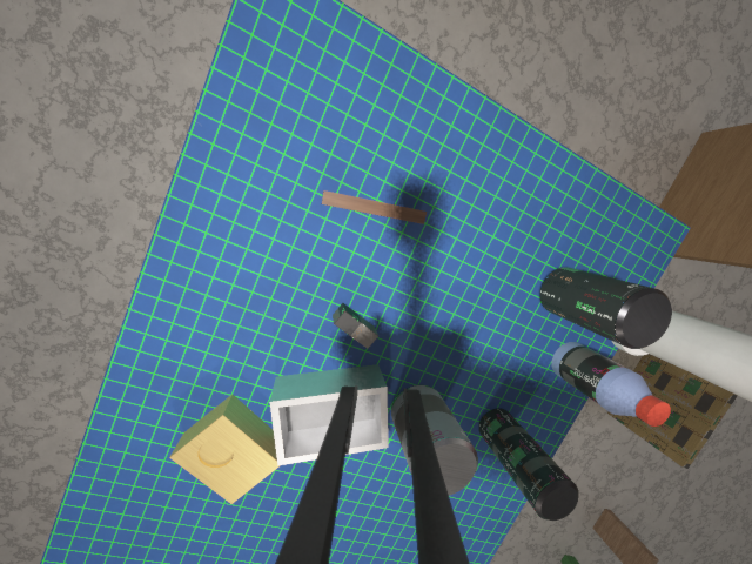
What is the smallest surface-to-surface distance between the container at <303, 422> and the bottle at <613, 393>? approx. 26 centimeters
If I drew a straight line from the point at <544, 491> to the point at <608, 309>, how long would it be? approx. 20 centimeters
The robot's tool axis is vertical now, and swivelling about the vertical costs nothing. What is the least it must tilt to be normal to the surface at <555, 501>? approx. 0 degrees
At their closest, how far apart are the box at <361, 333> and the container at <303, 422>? approx. 4 centimeters
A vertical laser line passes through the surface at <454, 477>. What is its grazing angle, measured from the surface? approx. 90 degrees
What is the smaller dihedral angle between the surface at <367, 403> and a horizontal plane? approx. 0 degrees
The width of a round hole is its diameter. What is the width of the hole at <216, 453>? approx. 4 centimeters
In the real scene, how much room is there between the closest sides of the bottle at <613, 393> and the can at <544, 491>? approx. 9 centimeters
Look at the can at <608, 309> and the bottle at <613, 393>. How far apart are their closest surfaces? approx. 5 centimeters
